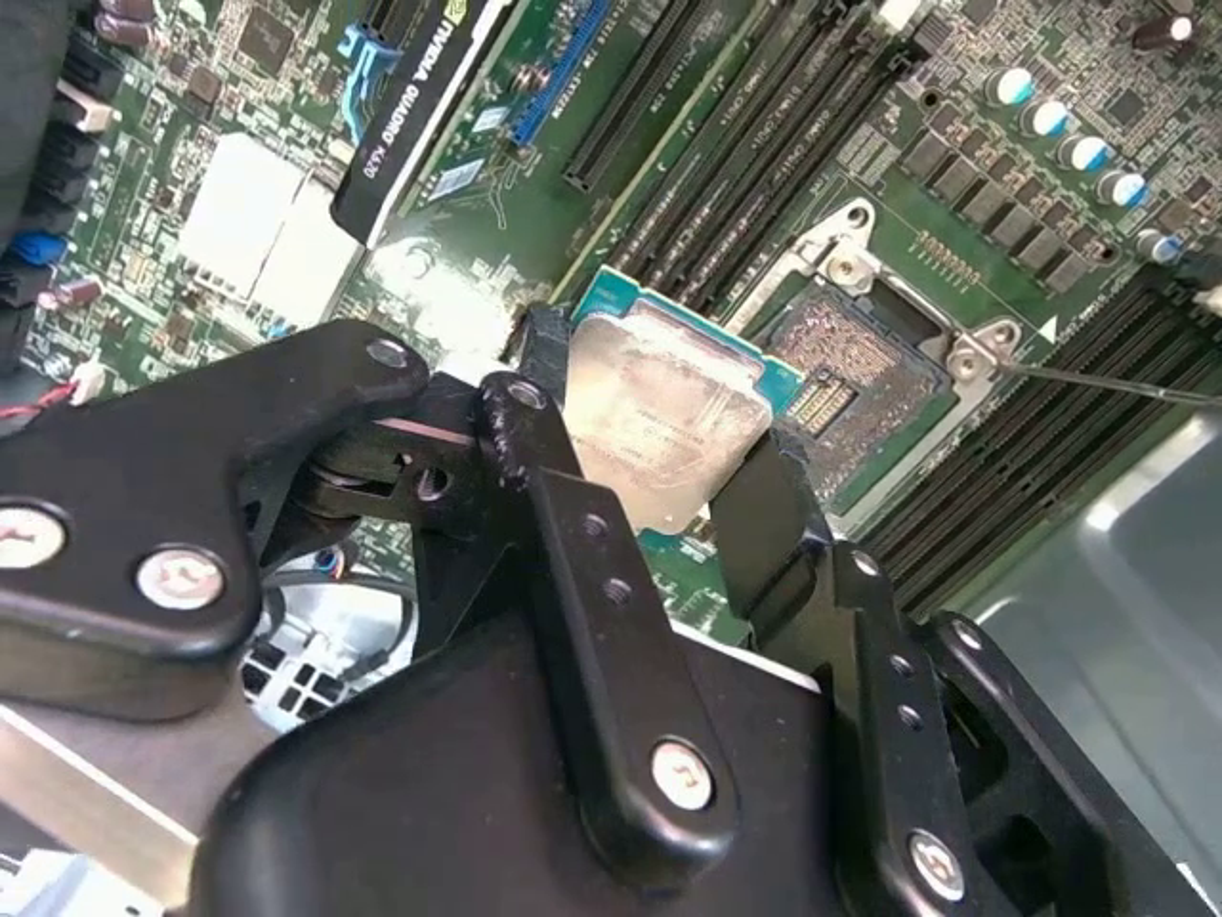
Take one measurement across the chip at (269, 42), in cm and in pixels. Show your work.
Actual size ≈ 1.2 cm
Edge pixels: (245, 30), (287, 51)
Size in pixels = √((287 - 245)² + (51 - 30)²) = 47 px
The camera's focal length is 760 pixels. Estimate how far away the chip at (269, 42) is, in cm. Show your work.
Distance = focal length × actual size / size in pixels = 760 × 1.2 / 47 = 19.4 cm
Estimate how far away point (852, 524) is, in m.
0.246
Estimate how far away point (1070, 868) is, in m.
0.086
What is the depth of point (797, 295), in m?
0.214
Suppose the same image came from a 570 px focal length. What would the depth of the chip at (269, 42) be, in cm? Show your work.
Distance = focal length × actual size / size in pixels = 570 × 1.2 / 47 = 14.6 cm
